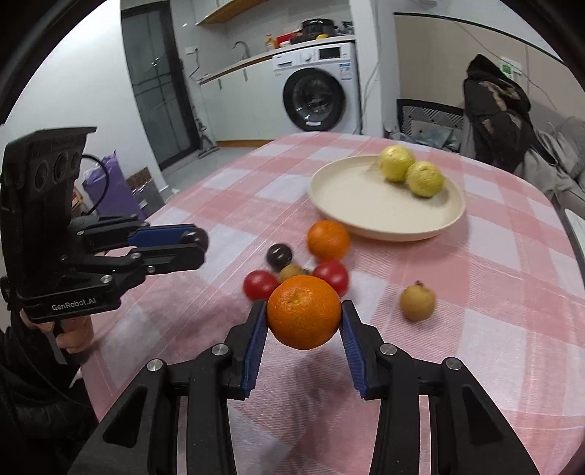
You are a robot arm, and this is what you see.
Tell me how far into the scene the tan fruit seen at (417, 299) sits, measured from the camera. A rough figure will do.
Answer: 0.14 m.
Verify: width of the orange seen at (303, 310) > 0.021 m? Answer yes or no.
Answer: Yes.
Estimate the distance between the camera and the orange seen at (303, 310). A rough figure will do.
Answer: 0.10 m.
